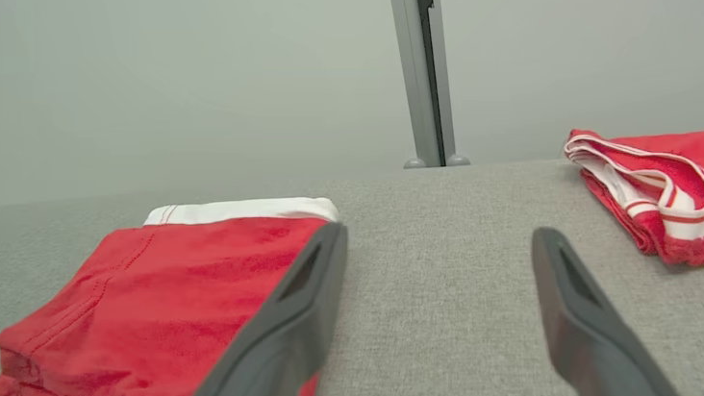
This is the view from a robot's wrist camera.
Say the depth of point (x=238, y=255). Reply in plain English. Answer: In this image, the depth of point (x=238, y=255) is roughly 296 millimeters.
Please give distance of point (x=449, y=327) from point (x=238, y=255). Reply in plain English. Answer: The 3D distance between point (x=449, y=327) and point (x=238, y=255) comes to 131 millimeters.
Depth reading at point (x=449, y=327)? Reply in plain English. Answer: The camera sees point (x=449, y=327) at a depth of 261 millimeters.
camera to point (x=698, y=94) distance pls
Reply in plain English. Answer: The camera's distance to point (x=698, y=94) comes out to 599 millimeters.
